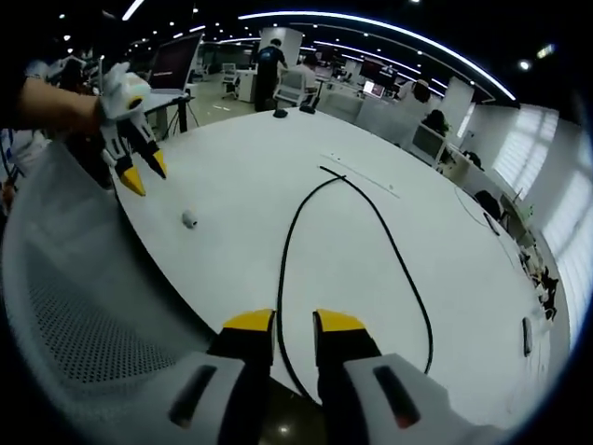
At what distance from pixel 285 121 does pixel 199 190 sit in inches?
22.90

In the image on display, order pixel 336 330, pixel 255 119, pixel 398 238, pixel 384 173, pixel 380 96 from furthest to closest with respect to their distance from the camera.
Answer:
pixel 380 96 → pixel 255 119 → pixel 384 173 → pixel 398 238 → pixel 336 330

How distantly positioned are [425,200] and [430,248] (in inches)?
9.79

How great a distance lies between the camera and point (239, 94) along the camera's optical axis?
350.0 cm

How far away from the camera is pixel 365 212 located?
1.451 ft

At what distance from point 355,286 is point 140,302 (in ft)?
1.111

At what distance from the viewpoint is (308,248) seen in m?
0.337

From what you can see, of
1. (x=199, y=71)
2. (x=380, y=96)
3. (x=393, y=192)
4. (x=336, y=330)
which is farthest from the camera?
(x=199, y=71)

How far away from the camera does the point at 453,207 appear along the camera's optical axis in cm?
60.7

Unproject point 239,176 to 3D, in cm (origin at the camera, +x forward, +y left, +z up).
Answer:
(44.4, 13.6, 10.8)

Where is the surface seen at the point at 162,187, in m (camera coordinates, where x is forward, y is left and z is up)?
(0.369, 0.304, 0.080)

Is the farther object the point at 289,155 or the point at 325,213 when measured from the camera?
the point at 289,155

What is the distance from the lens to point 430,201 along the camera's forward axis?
577 millimetres

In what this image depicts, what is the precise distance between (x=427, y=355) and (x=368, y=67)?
11.259 ft

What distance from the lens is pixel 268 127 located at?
0.708 metres

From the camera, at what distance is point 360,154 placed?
2.287 feet

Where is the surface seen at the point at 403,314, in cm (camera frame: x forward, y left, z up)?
(27.2, -18.1, -15.6)

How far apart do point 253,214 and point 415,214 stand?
0.440 meters

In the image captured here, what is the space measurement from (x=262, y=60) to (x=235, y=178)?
137.76 inches

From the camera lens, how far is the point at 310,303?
26.7 cm

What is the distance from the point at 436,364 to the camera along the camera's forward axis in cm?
20.4

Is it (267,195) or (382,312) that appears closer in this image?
(382,312)

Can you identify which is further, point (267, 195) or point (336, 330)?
point (267, 195)
